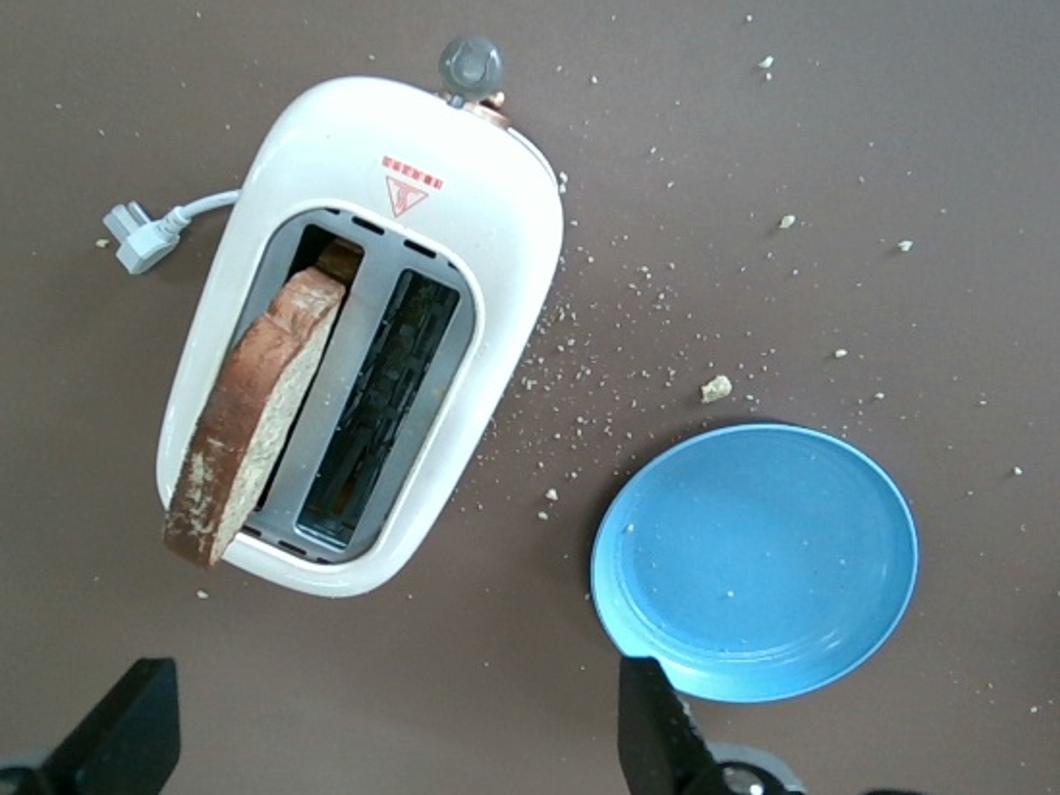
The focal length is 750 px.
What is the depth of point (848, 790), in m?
0.54
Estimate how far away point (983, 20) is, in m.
0.38
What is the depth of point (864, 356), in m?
0.44
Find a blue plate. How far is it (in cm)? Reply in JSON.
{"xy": [757, 550], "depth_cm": 48.1}
